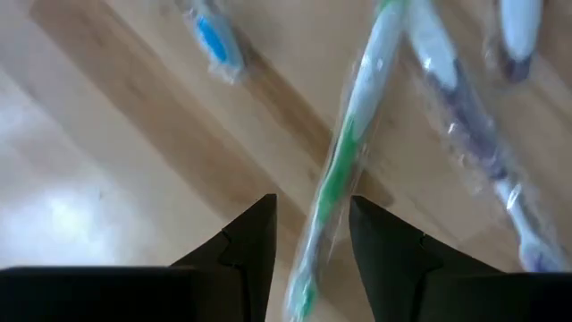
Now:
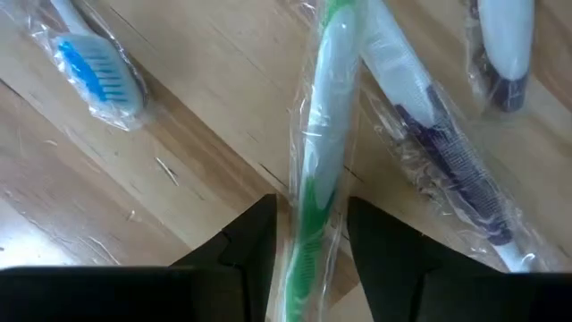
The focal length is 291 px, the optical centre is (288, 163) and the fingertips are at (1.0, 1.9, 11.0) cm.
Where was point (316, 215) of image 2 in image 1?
[350, 145]
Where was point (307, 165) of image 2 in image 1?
[350, 108]
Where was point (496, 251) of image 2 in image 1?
[494, 184]
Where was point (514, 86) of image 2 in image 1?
[519, 64]
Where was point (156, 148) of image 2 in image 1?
[250, 97]
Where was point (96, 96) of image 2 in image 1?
[217, 58]
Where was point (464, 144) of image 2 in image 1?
[477, 104]
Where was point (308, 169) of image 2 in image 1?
[351, 112]
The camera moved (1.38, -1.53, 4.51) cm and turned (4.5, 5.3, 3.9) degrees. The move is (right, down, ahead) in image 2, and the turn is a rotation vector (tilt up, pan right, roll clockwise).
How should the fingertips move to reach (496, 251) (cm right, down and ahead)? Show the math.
In image 1: (494, 184)
Lens distortion: small
Without the rotation = (494, 184) rotated by (-4.5, -5.3, -3.9) degrees = (459, 193)
Parallax in y = 193 - 251 = -58 px
Pixels from centre = 193 - 163 = 30 px
Depth = (focal length × move down - pixels from centre × move ahead) / parallax = (291 × (-1.53) - 30 × 4.51) / (-58) = (-445.23 - 135.3) / (-58) = -580.53 / (-58) = 10.0 cm
Right of the camera ≈ 7.3 cm
Down from the camera ≈ 3.1 cm
Offset = (right, down, depth) - fingertips = (7.3, 3.1, 10.0) - (1.0, 1.9, 11.0) = (6.3, 1.2, -1.0) cm
Between the fingers? no
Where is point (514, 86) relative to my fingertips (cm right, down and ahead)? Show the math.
In image 1: (519, 64)
Lens distortion: small
Without the rotation = (519, 64) rotated by (-4.5, -5.3, -3.9) degrees = (468, 81)
Parallax in x = 468 - 514 = -46 px
Pixels from centre = 468 - 288 = 180 px
Depth = (focal length × move right - pixels from centre × move ahead) / parallax = (291 × 1.38 - 180 × 4.51) / (-46) = (401.58 - 811.8) / (-46) = -410.22 / (-46) = 8.9 cm
Right of the camera ≈ 7.1 cm
Down from the camera ≈ -2.4 cm
Offset = (right, down, depth) - fingertips = (7.1, -2.4, 8.9) - (1.0, 1.9, 11.0) = (6.1, -4.3, -2.1) cm
Between the fingers? no
